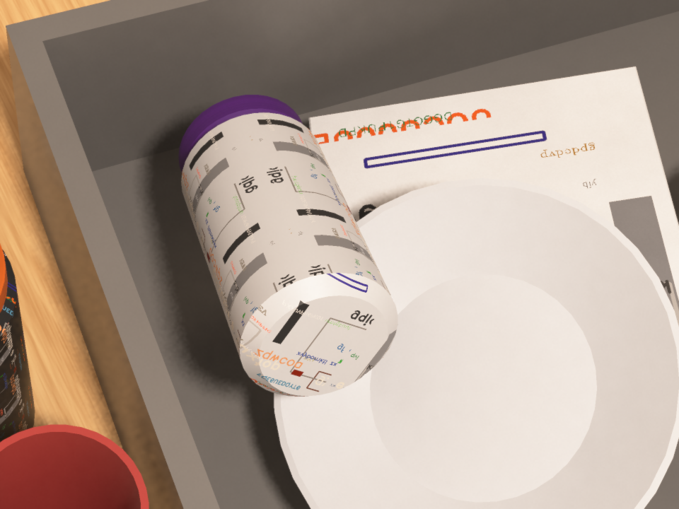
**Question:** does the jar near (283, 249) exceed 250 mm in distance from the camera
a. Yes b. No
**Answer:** a

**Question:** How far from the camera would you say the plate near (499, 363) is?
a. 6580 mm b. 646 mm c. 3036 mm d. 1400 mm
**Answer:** b

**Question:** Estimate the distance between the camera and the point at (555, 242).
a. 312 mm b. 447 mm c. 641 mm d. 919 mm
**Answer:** c

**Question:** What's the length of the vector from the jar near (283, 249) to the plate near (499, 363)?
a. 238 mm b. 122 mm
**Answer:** b

